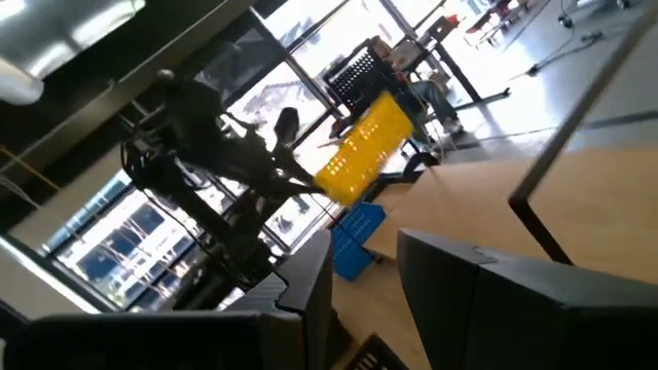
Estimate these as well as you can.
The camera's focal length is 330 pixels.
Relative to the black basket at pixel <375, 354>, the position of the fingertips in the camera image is higher.
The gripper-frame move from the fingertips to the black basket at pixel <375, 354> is 0.033m to the right, 0.228m down and 0.165m forward.
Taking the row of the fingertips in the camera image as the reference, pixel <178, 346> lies below it.
